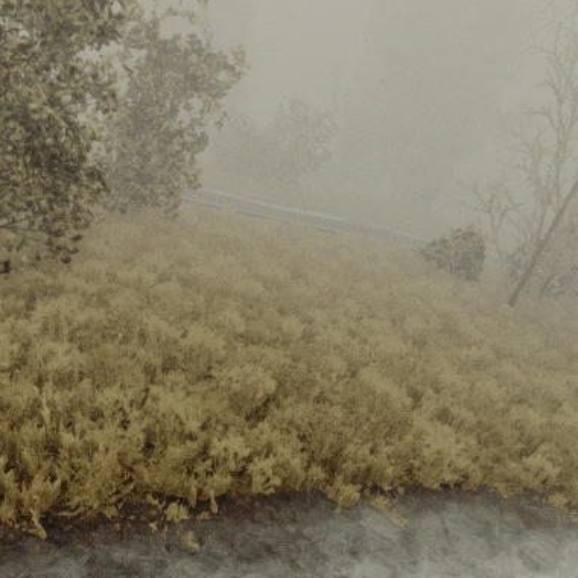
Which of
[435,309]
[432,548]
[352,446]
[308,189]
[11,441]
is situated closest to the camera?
[11,441]

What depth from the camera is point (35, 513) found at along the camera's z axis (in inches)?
140

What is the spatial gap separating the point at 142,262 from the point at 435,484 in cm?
676

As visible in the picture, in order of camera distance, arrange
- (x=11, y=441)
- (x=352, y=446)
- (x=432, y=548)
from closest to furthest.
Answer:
(x=11, y=441), (x=432, y=548), (x=352, y=446)

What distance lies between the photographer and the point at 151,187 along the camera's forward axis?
11.7m

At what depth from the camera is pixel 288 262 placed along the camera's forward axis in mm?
13486

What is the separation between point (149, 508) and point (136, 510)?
12cm

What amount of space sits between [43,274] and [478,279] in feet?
51.0

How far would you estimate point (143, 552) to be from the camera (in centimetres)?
377

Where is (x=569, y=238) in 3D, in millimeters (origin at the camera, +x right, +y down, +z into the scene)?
(9160, -1565, 16788)

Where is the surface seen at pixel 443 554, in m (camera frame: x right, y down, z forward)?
(1.59, 2.74, 4.80)

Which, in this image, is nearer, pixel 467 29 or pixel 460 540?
pixel 460 540

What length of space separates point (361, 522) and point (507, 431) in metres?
2.90

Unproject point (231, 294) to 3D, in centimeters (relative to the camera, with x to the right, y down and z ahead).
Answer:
(-116, 14, 978)

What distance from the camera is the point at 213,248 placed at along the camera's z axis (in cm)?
1172

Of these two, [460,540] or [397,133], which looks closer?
[460,540]

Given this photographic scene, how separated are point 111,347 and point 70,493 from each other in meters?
1.74

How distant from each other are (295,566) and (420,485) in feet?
7.36

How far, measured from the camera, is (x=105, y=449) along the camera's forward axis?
14.5 feet

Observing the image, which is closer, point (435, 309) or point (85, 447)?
point (85, 447)
